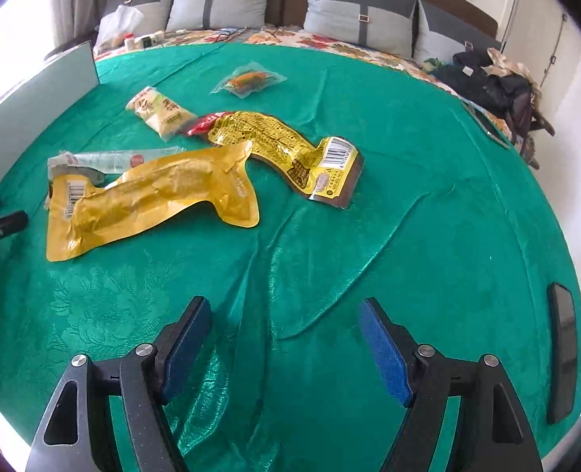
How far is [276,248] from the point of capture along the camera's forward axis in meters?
0.14

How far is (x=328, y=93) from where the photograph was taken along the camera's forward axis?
0.28 metres

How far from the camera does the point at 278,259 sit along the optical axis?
0.14 m

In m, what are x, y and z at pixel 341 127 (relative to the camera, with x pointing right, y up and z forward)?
(0.053, 0.112, 0.232)

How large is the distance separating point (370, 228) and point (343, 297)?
5.5 cm

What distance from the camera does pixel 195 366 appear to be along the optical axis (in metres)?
0.10

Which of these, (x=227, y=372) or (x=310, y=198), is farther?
(x=310, y=198)

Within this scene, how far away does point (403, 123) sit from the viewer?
0.871ft

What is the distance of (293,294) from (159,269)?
0.260 feet

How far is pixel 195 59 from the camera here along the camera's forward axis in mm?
344

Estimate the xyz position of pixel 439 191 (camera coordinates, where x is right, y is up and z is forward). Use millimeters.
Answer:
(139, 41, 197)

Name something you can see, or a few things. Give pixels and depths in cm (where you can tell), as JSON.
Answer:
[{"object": "yellow pouch", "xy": [146, 199], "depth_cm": 13.3}, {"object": "red-and-yellow pack", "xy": [281, 143], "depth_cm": 18.1}, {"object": "small clear sachet", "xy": [248, 78]}]

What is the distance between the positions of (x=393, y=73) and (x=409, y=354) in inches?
21.82

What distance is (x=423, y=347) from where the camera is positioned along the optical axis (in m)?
0.07

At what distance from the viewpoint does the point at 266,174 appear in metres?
0.18

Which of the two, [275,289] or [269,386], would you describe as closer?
[269,386]

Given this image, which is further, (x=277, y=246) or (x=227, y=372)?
(x=277, y=246)

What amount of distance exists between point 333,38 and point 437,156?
106.0 centimetres
